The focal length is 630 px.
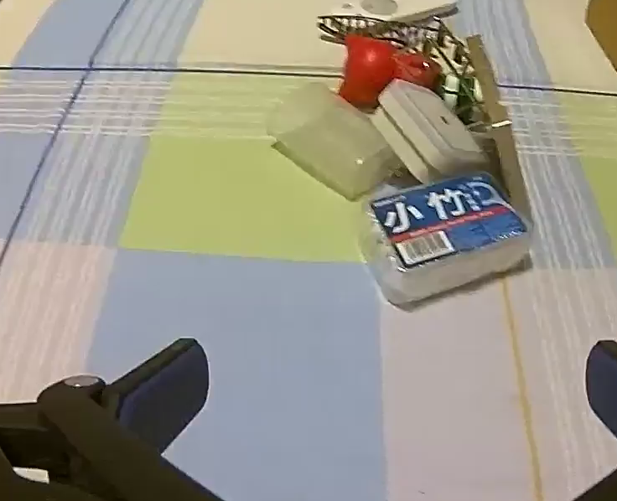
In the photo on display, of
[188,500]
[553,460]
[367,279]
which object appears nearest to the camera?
[188,500]

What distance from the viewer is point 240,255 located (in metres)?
0.35

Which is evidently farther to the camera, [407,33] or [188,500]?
[407,33]

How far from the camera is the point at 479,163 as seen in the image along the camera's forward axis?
346 millimetres

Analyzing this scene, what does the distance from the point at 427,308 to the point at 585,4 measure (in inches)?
15.66

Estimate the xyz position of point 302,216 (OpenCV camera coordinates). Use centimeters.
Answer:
(-0.4, -2.0, 36.8)

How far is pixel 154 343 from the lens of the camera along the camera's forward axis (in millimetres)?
314

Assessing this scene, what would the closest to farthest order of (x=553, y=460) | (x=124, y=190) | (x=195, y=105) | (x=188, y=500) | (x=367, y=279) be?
1. (x=188, y=500)
2. (x=553, y=460)
3. (x=367, y=279)
4. (x=124, y=190)
5. (x=195, y=105)

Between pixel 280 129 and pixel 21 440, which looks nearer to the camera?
pixel 21 440

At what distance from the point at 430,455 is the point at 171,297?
0.16m

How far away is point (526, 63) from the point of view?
1.541 feet

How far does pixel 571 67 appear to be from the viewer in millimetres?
469

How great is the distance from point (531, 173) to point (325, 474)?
24.0cm

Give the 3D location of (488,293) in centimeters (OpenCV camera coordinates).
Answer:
(9.8, 2.4, 33.3)

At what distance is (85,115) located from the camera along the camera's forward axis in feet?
1.39

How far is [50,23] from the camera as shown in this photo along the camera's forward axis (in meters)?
0.50

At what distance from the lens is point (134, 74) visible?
452 millimetres

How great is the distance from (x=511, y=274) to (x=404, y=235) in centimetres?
7.2

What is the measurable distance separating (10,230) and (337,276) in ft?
0.67

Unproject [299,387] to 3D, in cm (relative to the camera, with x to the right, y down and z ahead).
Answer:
(-0.5, 6.6, 30.0)

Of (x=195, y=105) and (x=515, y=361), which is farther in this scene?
(x=195, y=105)

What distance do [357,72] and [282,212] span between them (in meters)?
0.12

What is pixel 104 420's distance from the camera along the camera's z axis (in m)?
0.09
